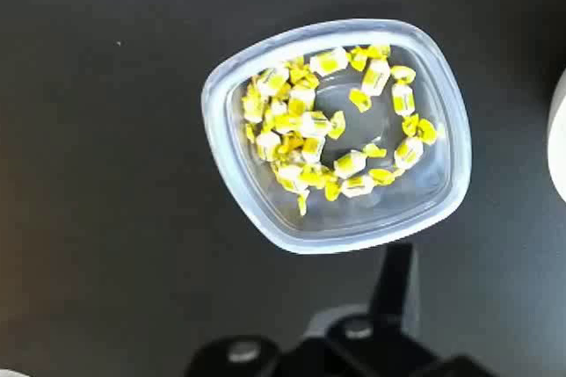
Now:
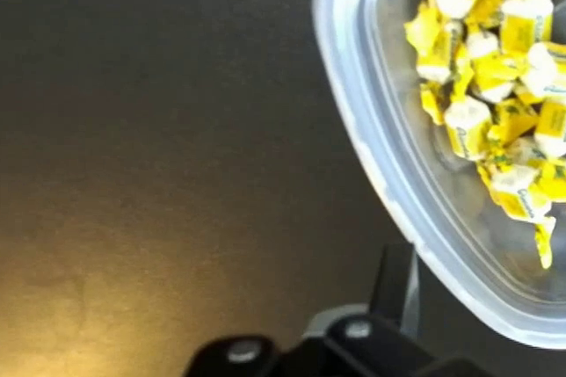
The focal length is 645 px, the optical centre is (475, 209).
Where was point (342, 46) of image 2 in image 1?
[215, 115]
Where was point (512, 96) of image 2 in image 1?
[292, 131]
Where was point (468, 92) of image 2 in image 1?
[271, 130]
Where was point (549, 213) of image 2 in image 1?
[306, 189]
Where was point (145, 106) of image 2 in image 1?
[66, 110]
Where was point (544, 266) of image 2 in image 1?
[301, 214]
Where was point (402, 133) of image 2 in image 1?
[237, 150]
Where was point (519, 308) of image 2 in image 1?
[288, 234]
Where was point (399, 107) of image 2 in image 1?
[236, 137]
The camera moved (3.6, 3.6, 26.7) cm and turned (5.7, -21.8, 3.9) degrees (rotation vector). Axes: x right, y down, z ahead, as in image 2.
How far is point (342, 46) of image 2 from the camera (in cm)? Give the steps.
In image 1: (215, 115)
Lens distortion: small
Corrected for the turn = (215, 115) rotated by (-5.7, 21.8, -3.9) degrees = (471, 193)
Disparity in y = 193 - 46 = 147 px
Pixels from centre = 193 - 209 = -16 px
Depth = (focal length * move down - pixels from centre * move ahead) / disparity = (645 * 3.6 - (-16) * 26.7) / 147 = (2322 - (-427.2)) / 147 = 2749.2 / 147 = 18.7 cm
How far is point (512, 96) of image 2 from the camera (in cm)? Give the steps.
In image 1: (292, 131)
Lens distortion: small
Corrected for the turn = (292, 131) rotated by (-5.7, 21.8, -3.9) degrees = (540, 202)
Disparity in y = 202 - 96 = 106 px
Pixels from centre = 202 - 209 = -7 px
Depth = (focal length * move down - pixels from centre * move ahead) / disparity = (645 * 3.6 - (-7) * 26.7) / 106 = (2322 - (-186.9)) / 106 = 2508.9 / 106 = 23.7 cm
